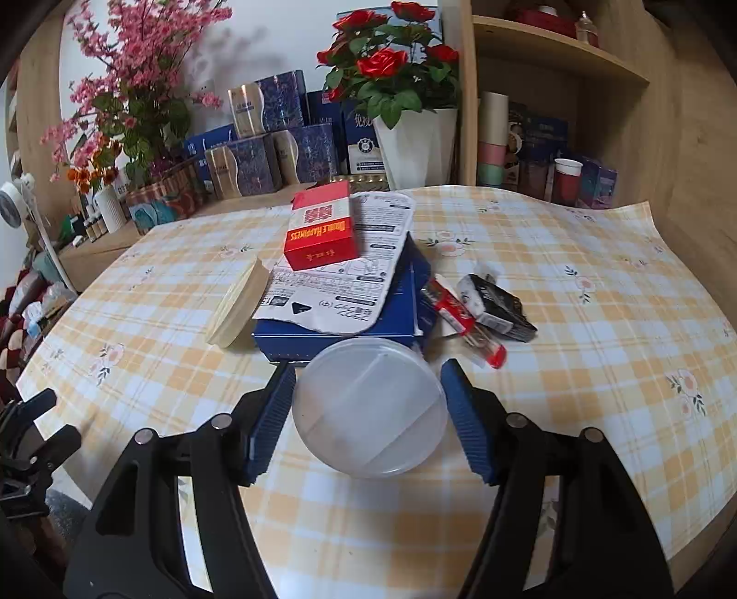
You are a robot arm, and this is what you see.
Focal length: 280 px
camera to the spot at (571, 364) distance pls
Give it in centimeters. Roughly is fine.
19

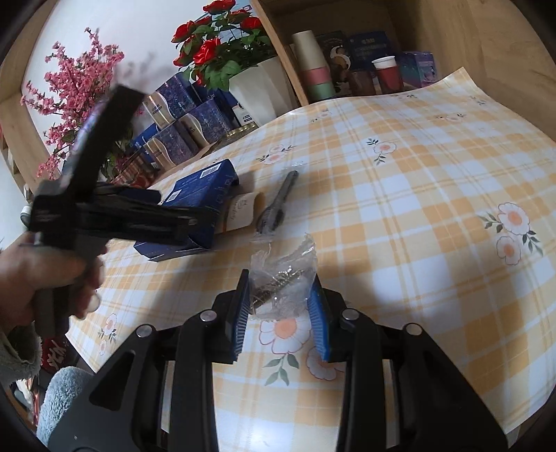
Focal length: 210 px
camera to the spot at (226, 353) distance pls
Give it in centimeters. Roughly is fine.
6

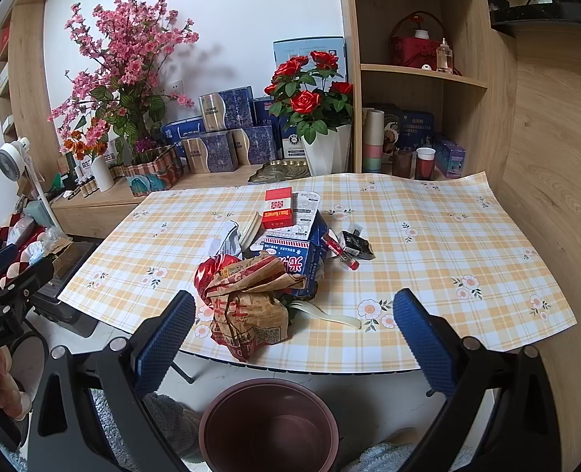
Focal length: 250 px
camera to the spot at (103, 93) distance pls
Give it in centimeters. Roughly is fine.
73

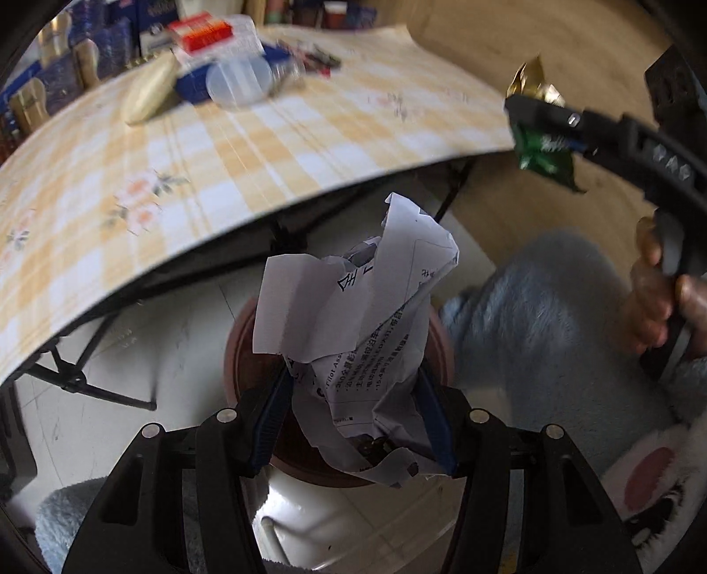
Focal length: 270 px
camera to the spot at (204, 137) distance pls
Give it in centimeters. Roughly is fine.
18

